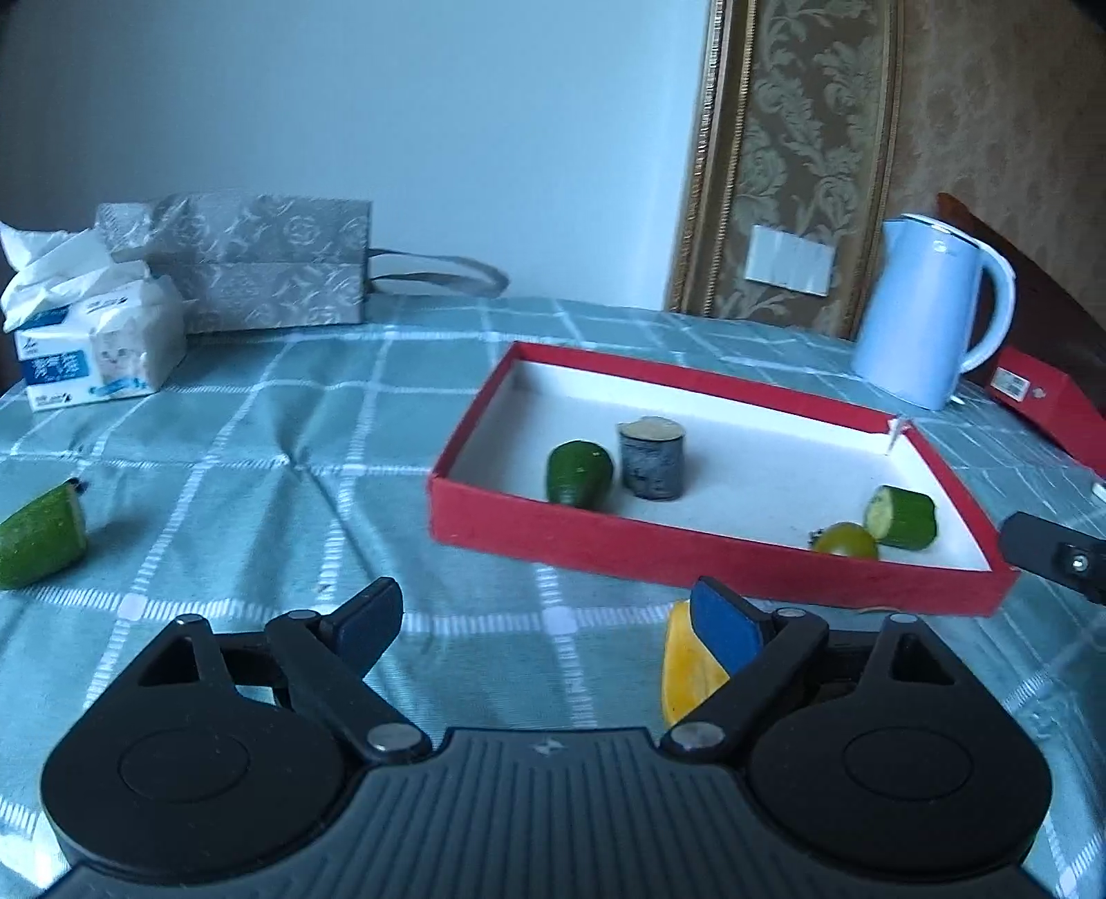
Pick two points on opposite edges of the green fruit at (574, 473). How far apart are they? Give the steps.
Real span ~ 3.1 cm
Edge pixels: (546, 470), (612, 478)
Span in pixels = sqrt((612 - 546)**2 + (478 - 470)**2) = 66 px
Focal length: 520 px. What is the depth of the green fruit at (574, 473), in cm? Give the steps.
Depth = focal length * real span / span in pixels = 520 * 3.1 / 66 = 24.4 cm
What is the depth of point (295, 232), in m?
0.395
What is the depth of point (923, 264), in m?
0.473
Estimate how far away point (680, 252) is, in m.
0.688
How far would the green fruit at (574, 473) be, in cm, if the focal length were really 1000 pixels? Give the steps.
Depth = focal length * real span / span in pixels = 1000 * 3.1 / 66 = 47.0 cm
